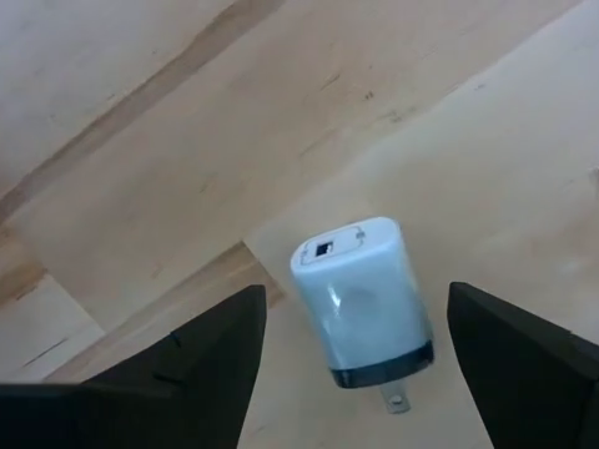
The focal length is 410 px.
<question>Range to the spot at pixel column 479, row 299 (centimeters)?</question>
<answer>9.0 cm</answer>
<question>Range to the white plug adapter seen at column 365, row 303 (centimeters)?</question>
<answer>9.3 cm</answer>
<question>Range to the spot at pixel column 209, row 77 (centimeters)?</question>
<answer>10.7 cm</answer>
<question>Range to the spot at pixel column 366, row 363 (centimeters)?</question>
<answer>9.5 cm</answer>
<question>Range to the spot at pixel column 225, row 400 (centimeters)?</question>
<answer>7.7 cm</answer>
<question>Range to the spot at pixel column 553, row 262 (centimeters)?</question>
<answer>11.9 cm</answer>
